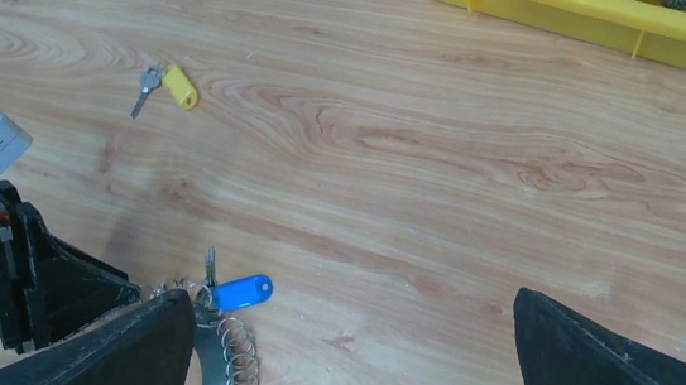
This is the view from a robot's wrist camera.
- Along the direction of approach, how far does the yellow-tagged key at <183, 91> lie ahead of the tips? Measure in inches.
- 12.8 in
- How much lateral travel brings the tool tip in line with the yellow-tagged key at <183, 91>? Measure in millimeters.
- Left by 147 mm
